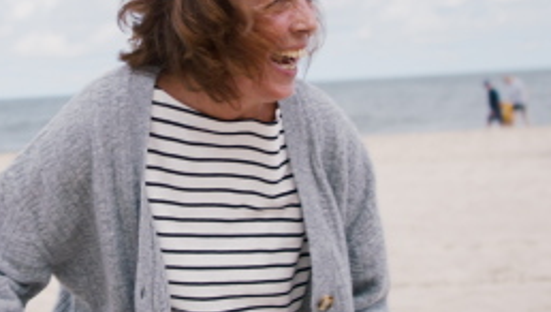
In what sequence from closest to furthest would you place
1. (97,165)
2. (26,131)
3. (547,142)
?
(97,165)
(547,142)
(26,131)

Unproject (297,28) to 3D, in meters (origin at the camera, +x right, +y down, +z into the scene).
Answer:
(0.05, -0.28, 2.13)

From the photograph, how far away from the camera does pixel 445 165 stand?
1859 cm

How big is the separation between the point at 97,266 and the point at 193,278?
8.7 inches

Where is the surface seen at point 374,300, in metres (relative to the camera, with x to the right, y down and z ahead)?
(0.23, 0.34, 2.41)

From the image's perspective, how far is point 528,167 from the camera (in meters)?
17.1

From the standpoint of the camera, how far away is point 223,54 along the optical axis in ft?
6.75

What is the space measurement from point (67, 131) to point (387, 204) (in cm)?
1137

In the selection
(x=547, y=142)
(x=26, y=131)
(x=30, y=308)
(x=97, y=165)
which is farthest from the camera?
(x=26, y=131)

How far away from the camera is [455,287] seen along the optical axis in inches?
310

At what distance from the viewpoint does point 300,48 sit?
215 centimetres

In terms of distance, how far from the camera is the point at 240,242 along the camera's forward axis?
7.24 feet

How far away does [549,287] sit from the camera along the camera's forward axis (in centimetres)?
776

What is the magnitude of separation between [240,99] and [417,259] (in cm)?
721

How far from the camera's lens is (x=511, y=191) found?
13.9 m

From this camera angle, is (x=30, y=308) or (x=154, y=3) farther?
(x=30, y=308)

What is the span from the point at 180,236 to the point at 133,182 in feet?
0.54

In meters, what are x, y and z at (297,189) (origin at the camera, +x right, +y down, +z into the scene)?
(0.05, 0.07, 2.23)

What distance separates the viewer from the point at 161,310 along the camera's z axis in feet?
6.72

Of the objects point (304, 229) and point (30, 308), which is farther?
point (30, 308)

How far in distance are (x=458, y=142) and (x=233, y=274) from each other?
23.5m

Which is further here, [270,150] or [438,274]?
[438,274]

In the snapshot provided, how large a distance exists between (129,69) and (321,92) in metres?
0.49
